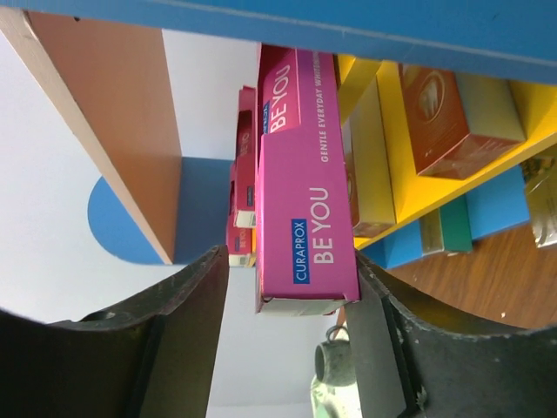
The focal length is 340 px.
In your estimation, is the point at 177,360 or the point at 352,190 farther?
the point at 352,190

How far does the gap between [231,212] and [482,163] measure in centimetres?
35.3

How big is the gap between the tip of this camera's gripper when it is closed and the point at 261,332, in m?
0.852

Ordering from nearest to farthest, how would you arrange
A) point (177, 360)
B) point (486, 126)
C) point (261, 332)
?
point (177, 360) < point (486, 126) < point (261, 332)

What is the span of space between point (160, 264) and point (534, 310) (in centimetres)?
50.9

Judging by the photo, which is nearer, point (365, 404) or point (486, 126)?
point (365, 404)

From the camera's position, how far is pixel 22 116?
0.629 m

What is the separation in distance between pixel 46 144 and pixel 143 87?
0.501 metres

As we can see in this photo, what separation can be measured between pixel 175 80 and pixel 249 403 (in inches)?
37.59

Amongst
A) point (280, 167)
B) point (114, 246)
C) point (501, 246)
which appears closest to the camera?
point (280, 167)

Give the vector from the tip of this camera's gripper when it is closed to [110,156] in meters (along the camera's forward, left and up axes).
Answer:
(0.063, 0.108, 0.054)

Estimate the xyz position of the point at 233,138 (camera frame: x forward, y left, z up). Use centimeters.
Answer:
(70.9, 10.7, 15.8)

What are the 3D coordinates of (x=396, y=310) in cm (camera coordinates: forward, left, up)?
(8.1, -2.6, -2.3)

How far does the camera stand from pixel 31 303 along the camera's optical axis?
2.621 ft

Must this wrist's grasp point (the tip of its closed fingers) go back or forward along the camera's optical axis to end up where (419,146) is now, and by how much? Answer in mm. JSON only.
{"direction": "forward", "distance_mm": 97}

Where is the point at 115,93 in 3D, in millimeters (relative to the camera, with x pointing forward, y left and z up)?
(216, 108, 77)

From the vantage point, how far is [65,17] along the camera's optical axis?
0.144m

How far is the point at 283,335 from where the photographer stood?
3.143 ft

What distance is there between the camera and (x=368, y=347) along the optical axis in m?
0.099

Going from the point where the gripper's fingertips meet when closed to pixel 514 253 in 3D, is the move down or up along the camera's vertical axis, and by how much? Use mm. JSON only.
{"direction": "down", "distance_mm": 26}

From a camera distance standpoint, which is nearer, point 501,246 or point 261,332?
point 501,246

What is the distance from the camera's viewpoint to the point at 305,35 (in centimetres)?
12.3

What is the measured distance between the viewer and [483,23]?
0.449ft

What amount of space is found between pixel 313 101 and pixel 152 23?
0.067 metres

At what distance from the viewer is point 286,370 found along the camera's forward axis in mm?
1028

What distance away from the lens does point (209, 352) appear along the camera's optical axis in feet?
0.382

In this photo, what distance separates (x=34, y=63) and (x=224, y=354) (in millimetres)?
947
